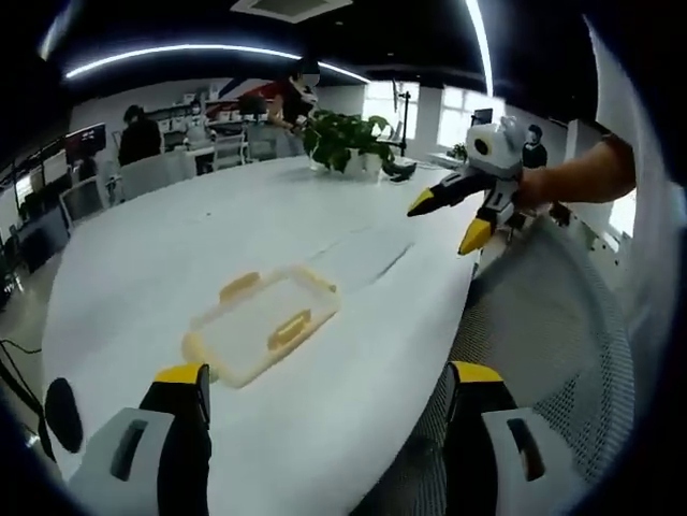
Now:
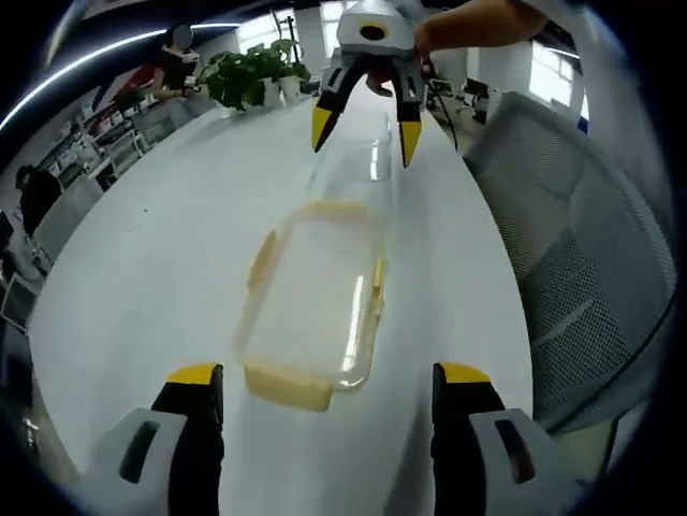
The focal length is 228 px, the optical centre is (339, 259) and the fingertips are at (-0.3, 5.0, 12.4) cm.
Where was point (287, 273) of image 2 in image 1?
[249, 303]
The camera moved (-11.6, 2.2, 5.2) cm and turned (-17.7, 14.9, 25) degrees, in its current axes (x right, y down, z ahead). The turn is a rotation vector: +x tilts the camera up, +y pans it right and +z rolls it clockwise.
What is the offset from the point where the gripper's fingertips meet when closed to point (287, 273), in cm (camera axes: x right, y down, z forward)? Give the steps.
In image 1: (249, 303)
Lens distortion: small
With the camera's turn undone = (249, 303) rotated by (17.7, -14.9, -25) degrees = (194, 286)
Shift in x = 194 - 287 = -93 px
Pixels from centre = 194 - 339 = -145 px
Depth = (focal length * move right - pixels from centre * move ahead) / shift = (228 * (-11.6) - (-145) * 5.2) / (-93) = (-2644.8 - (-754)) / (-93) = -1890.8 / (-93) = 20.3 cm
Right of the camera = (x - centre x) * depth / focal length = (287 - 339) * 20.3 / 228 = -4.6 cm
Down from the camera = (y - centre y) * depth / focal length = (273 - 259) * 20.3 / 228 = 1.2 cm
From the fingertips = (right, down, depth) - fingertips = (-4.6, 1.2, 20.3) - (-0.3, 5.0, 12.4) = (-4.3, -3.8, 7.9) cm
Between the fingers? no
